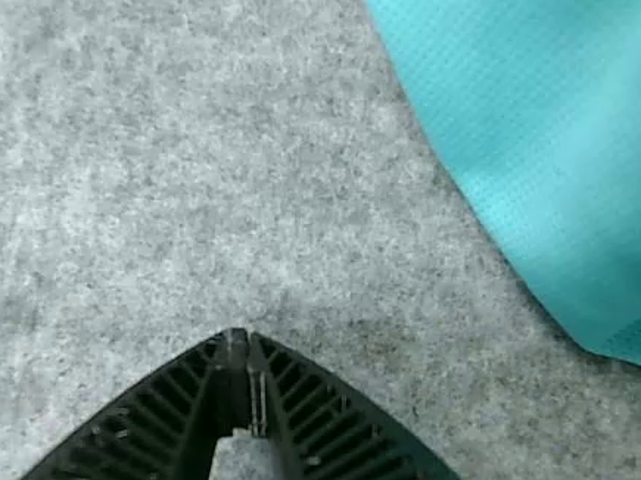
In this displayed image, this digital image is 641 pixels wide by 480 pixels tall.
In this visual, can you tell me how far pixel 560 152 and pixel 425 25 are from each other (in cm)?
3.1

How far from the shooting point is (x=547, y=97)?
4.41 inches

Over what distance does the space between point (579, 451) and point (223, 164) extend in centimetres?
8.6

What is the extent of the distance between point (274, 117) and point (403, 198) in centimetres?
3.0

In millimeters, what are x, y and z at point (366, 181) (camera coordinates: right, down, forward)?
(9, -11, 131)

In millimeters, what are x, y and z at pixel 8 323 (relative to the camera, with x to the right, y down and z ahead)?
(-64, 17, 133)

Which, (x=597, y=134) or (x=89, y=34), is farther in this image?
(x=89, y=34)

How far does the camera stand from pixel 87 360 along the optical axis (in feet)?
0.430

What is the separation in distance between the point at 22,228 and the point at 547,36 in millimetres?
104

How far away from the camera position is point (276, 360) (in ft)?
0.372

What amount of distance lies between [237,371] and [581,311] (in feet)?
0.198

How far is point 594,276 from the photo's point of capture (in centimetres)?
11.5

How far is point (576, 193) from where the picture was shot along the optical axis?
112 millimetres

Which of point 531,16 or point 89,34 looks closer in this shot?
point 531,16

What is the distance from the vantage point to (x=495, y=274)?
13.0 centimetres

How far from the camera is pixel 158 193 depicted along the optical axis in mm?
132

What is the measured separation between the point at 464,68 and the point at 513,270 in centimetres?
3.9

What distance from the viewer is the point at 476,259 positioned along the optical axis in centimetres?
13.0

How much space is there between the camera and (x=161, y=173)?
132 millimetres

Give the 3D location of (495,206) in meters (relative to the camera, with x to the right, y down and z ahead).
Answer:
(0.032, -0.006, 0.124)
